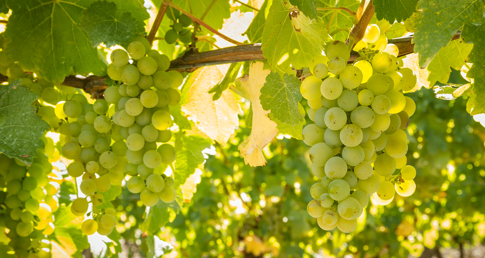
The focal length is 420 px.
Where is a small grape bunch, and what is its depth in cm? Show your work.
Location: (178, 27)
Endpoints: (175, 8), (182, 42)
Size in pixels = √((182 - 175)² + (42 - 8)²) = 35 px
Physical size ≈ 3.6 cm
Distance = focal length × physical size / size in pixels = 420 × 3.6 / 35 = 43.2 cm
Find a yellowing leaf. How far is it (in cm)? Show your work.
Location: (259, 115)
Endpoints: (253, 63), (258, 165)
Size in pixels = √((258 - 253)² + (165 - 63)²) = 102 px
Physical size ≈ 10.0 cm
Distance = focal length × physical size / size in pixels = 420 × 10.0 / 102 = 41.2 cm
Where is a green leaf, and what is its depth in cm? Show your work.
Location: (282, 97)
Endpoints: (271, 72), (294, 124)
Size in pixels = √((294 - 271)² + (124 - 72)²) = 57 px
Physical size ≈ 5.0 cm
Distance = focal length × physical size / size in pixels = 420 × 5.0 / 57 = 36.8 cm
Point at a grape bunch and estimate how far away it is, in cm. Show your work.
Location: (357, 132)
Endpoints: (350, 232), (368, 30)
Size in pixels = √((368 - 350)² + (232 - 30)²) = 203 px
Physical size ≈ 14.4 cm
Distance = focal length × physical size / size in pixels = 420 × 14.4 / 203 = 29.8 cm
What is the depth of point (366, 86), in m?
0.303
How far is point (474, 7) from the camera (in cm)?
28.7
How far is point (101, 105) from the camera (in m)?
0.400
